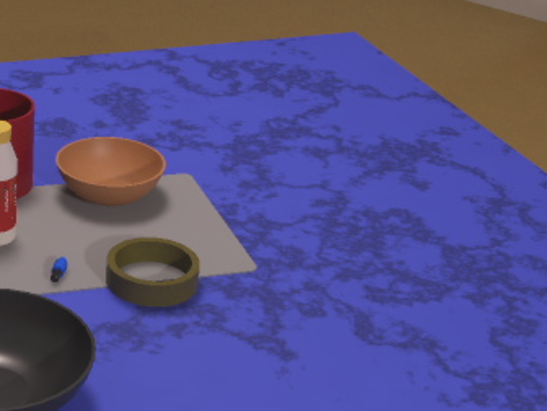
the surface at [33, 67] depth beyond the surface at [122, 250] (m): 0.4
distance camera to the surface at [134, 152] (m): 1.5
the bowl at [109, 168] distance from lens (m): 1.5
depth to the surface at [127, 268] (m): 1.4
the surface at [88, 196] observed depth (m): 1.4
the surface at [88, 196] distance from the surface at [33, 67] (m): 0.4
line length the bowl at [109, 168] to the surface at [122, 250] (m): 0.2
